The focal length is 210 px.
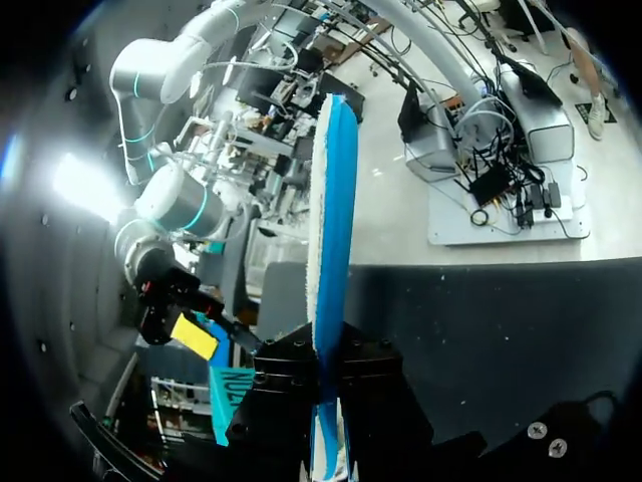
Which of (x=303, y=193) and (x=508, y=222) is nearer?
(x=508, y=222)

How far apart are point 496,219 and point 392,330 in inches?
29.60

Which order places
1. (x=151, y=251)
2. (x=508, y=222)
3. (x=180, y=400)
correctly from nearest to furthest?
(x=151, y=251)
(x=508, y=222)
(x=180, y=400)

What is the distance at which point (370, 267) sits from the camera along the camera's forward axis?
303mm

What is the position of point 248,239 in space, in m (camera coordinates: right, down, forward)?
(-0.489, -0.056, 1.195)

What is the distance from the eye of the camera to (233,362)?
1163 mm

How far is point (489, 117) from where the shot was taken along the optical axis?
21.48 inches

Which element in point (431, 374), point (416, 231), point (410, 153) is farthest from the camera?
point (416, 231)

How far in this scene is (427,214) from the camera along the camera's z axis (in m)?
1.05

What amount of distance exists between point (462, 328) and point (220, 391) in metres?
0.57

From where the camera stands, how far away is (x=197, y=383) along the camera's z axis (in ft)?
4.16

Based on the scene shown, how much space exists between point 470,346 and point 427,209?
3.367ft

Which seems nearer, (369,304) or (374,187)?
(369,304)

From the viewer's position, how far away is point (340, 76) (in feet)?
8.93

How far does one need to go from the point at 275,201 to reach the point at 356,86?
2104mm

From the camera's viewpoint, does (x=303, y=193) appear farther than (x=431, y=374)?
Yes

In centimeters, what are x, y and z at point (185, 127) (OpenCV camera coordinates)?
(-138.2, -115.9, 140.5)

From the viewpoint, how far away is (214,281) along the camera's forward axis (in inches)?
75.78

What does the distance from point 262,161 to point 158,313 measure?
4.34 m

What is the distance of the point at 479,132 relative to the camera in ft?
2.14

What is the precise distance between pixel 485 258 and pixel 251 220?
1256 millimetres

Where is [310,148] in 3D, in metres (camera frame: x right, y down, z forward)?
(-0.183, -0.922, 1.779)

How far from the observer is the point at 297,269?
49.6 centimetres
